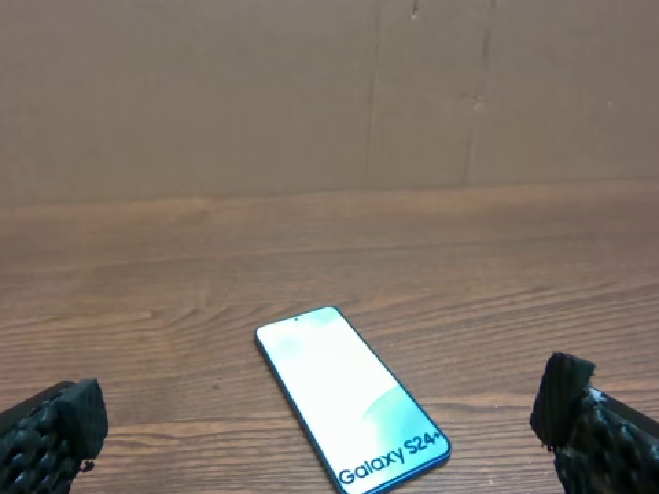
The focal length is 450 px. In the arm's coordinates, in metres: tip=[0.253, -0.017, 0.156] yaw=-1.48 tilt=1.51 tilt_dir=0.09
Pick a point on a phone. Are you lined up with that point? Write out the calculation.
Phone: at (379, 441)
Going straight down, the gripper lands: below the image
Offset right in the image ≈ 0.048 m
Offset up in the image ≈ 0.110 m
Image right, in the arm's axes = (cos(yaw), sin(yaw)) = (cos(-1.48), sin(-1.48)) = (0.091, -0.996)
Image up, in the arm's axes = (-sin(yaw), cos(yaw)) = (0.996, 0.091)
Move = offset right × image right + offset up × image up = 0.048 × (0.091, -0.996) + 0.110 × (0.996, 0.091) = (0.114, -0.038) m
New position = tip + move = (0.253, -0.017) + (0.114, -0.038) = (0.367, -0.055) m
Length of the move = √(0.114² + (-0.038)²) = 0.120 m
Lined up (within 0.02 m)? 0.120 ≥ 0.02, so no
